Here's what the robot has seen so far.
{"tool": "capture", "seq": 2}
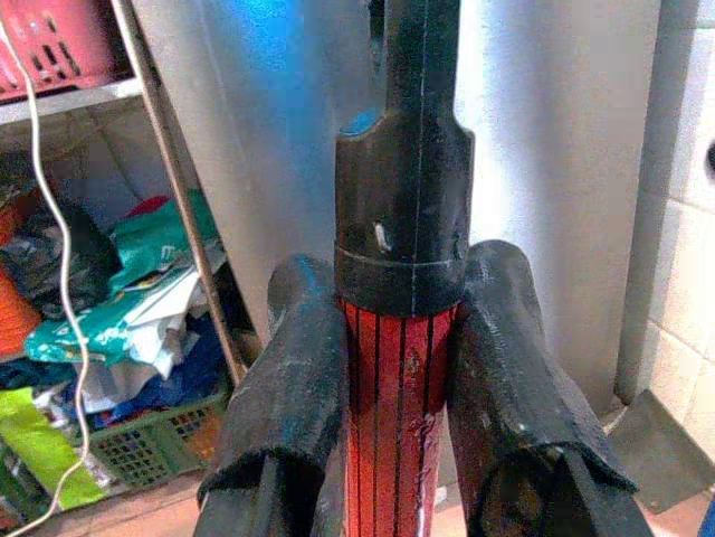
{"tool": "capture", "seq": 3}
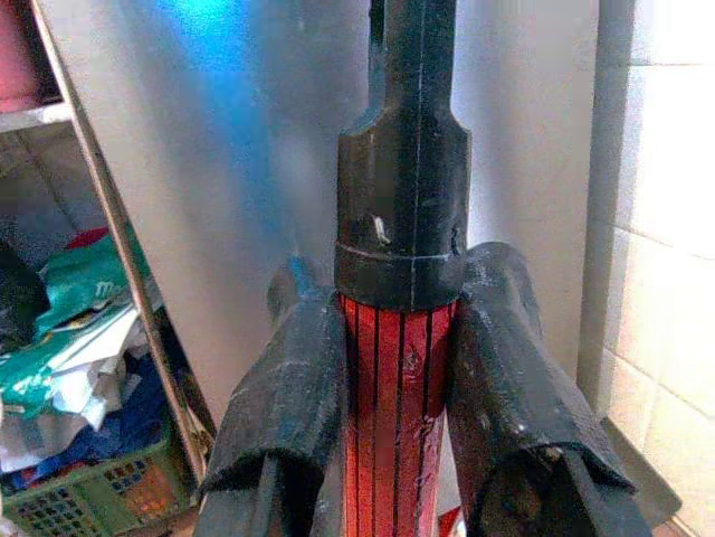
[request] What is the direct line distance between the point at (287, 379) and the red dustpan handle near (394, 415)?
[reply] 31 mm.
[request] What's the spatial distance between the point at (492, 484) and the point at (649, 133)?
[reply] 708 mm.
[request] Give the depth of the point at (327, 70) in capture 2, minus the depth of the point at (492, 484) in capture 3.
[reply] 398 mm.
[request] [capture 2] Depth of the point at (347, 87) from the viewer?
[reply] 472 mm.
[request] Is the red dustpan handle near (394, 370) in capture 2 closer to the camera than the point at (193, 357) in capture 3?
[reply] Yes.
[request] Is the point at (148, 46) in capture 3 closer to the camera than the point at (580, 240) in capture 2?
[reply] Yes.
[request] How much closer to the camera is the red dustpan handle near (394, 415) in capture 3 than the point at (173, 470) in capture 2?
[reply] 856 mm.
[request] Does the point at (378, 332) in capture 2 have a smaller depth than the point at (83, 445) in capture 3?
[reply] Yes.
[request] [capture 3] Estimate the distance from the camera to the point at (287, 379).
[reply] 63 mm.
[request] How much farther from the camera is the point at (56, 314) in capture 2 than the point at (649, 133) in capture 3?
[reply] 148 mm.
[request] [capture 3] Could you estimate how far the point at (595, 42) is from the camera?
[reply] 537 mm.
